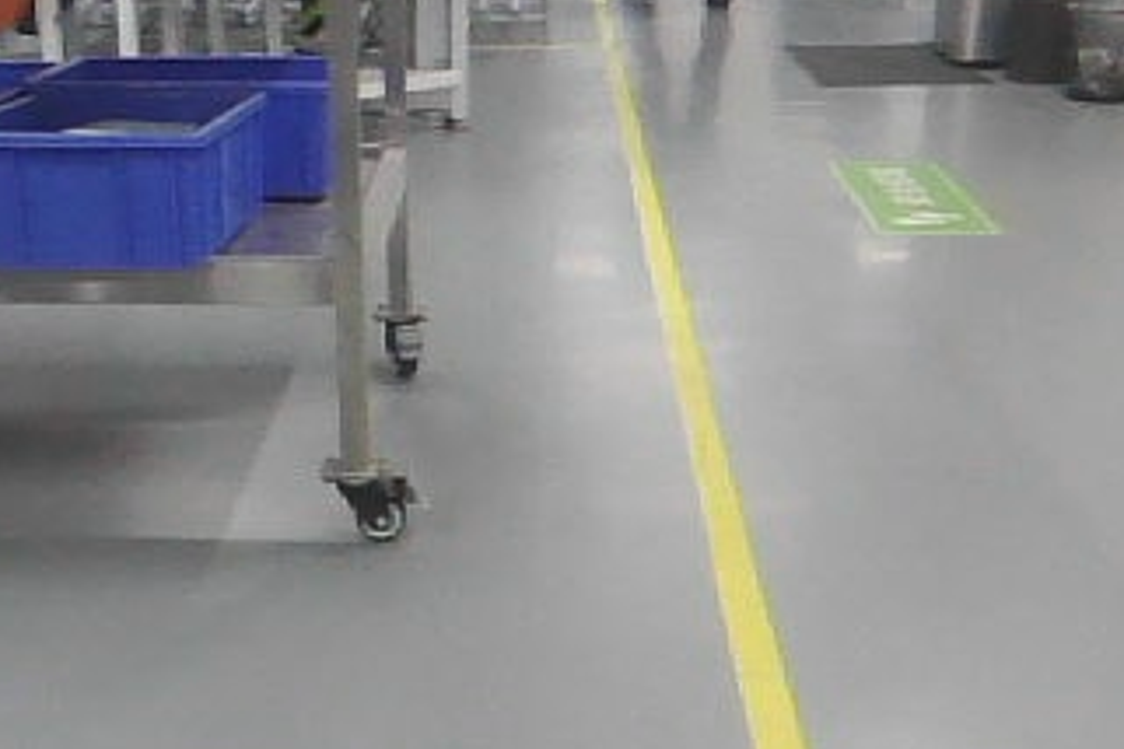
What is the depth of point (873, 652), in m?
2.060
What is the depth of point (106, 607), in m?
2.214
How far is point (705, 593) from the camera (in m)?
2.210
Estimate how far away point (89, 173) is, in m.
2.137
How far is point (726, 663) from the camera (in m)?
2.022
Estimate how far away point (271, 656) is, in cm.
208.5
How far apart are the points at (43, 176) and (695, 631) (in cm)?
98.6
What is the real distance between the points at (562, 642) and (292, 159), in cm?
93.1
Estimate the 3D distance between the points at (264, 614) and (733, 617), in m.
0.590
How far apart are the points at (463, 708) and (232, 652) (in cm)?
29.5
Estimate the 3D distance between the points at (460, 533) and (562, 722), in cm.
57.5
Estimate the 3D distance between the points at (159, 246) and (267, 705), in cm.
63.6
